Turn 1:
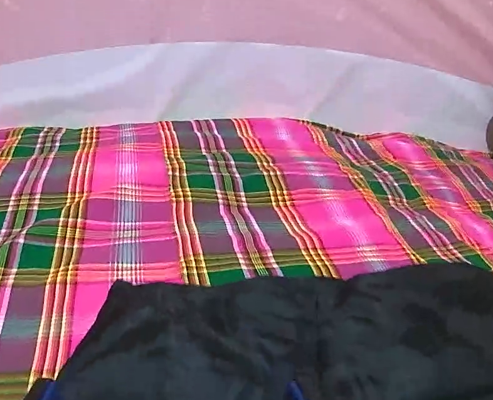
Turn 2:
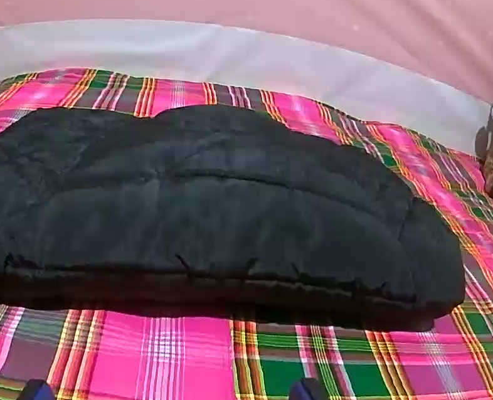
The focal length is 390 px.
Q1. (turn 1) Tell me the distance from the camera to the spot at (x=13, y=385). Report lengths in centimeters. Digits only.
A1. 21.7

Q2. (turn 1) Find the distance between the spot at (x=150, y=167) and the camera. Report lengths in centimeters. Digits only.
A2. 52.9

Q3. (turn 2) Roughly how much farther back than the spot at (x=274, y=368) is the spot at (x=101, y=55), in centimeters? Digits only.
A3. 56.3

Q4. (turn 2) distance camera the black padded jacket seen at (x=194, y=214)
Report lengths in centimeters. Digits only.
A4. 27.2

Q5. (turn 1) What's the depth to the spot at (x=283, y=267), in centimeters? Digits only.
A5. 39.2

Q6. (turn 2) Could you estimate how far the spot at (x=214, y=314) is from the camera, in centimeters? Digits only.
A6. 30.7

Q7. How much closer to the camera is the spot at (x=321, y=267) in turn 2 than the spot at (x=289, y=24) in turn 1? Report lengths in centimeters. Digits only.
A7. 38.0

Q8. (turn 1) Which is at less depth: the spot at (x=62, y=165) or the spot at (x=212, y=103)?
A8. spot at (x=62, y=165)

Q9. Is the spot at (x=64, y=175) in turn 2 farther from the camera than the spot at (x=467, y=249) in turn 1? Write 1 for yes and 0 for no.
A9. 0

